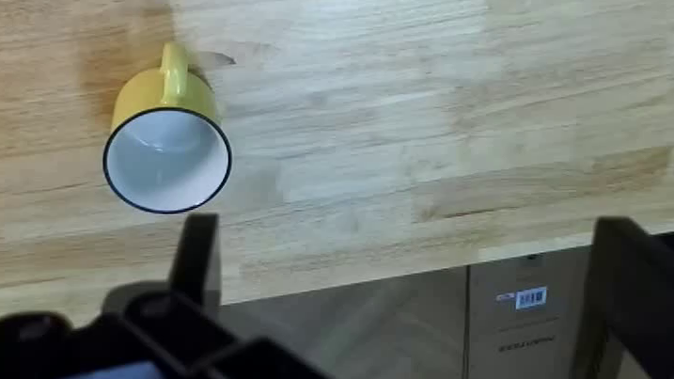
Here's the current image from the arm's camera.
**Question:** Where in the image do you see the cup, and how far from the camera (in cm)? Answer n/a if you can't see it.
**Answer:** (167, 158), 57.3 centimeters

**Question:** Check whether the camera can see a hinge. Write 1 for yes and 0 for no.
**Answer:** 0

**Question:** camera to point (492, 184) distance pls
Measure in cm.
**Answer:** 71.1 centimeters

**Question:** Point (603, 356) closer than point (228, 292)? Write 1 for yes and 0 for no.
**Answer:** 0

